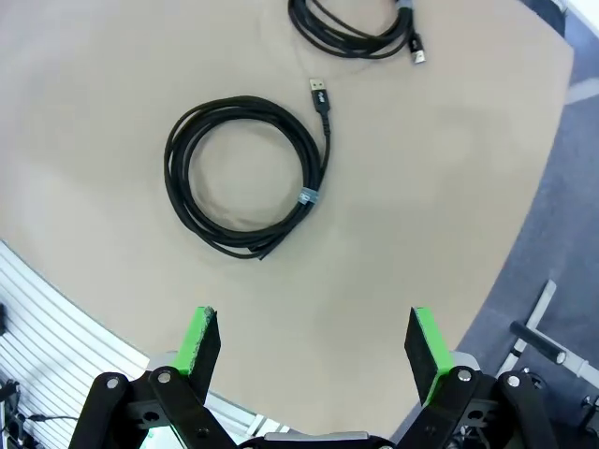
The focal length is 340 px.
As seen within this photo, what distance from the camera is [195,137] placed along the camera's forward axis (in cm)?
30.8

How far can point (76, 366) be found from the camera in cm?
49.5

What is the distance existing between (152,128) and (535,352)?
166.7cm

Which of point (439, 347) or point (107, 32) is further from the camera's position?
point (107, 32)

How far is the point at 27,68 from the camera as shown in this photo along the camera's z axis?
309 mm

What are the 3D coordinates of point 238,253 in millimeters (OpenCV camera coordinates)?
(-60, 20, 324)

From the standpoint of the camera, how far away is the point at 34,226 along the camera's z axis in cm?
32.7

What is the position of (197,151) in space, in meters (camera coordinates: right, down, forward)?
(-0.101, -0.080, 0.317)

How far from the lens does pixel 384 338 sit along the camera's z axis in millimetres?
330

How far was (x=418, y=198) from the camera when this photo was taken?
318mm

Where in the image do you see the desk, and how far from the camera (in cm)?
(421,187), 31.7 cm

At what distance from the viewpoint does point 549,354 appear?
0.931 m

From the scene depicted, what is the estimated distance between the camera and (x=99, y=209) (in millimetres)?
323

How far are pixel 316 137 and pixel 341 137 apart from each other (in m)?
0.023

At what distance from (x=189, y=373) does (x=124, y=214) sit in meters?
0.280

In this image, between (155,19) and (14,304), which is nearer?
(155,19)

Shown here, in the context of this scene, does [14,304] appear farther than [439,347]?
Yes

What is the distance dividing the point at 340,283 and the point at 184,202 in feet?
0.554
